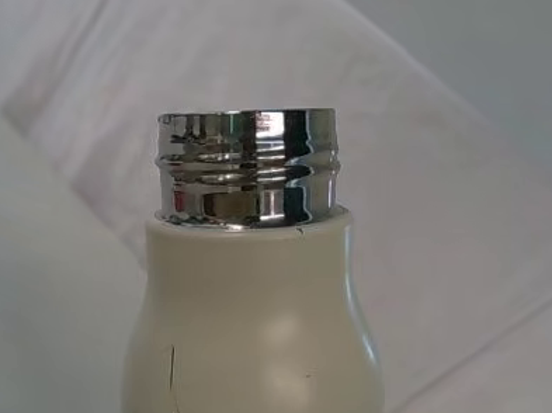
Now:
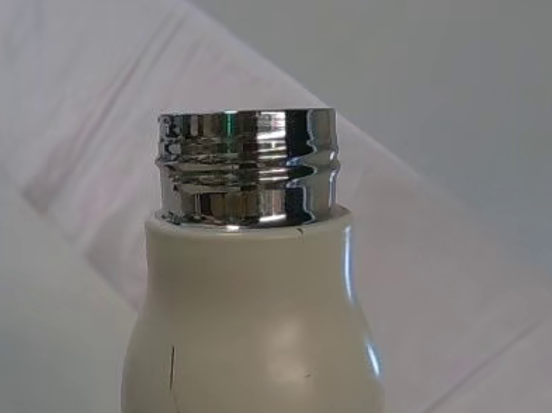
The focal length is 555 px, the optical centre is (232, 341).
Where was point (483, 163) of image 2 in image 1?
[526, 94]
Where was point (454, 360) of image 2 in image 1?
[478, 319]
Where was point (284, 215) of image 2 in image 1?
moved
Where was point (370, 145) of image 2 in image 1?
[399, 64]
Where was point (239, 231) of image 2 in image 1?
moved
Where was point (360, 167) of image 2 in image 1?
[386, 90]
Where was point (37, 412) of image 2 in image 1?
out of view
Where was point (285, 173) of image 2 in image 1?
moved
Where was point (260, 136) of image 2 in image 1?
moved
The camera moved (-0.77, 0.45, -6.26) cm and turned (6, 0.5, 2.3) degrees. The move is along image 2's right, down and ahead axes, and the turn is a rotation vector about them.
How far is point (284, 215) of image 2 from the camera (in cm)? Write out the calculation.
Match in image 1: it moved, so can't triangulate
Estimated depth ≈ 11.4 cm
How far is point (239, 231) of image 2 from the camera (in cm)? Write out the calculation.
Match in image 1: it moved, so can't triangulate
Estimated depth ≈ 11.2 cm
